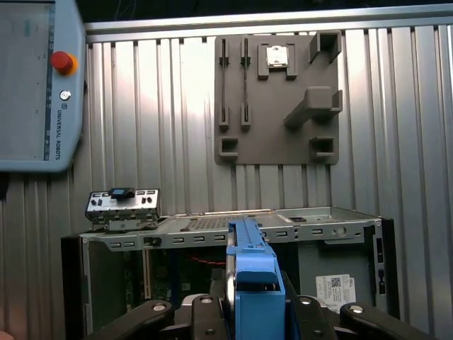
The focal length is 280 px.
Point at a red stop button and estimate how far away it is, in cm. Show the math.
Location: (61, 61)
Endpoints: (55, 68), (68, 55)
Size in the image = √((68 − 55)² + (68 − 55)²) = 18 px
Actual size ≈ 3.0 cm
Distance from the camera = focal length × actual size / size in the image = 280 × 3.0 / 18 = 46.7 cm
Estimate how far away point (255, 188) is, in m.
0.471
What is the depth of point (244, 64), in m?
0.454
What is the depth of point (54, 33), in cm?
44.9
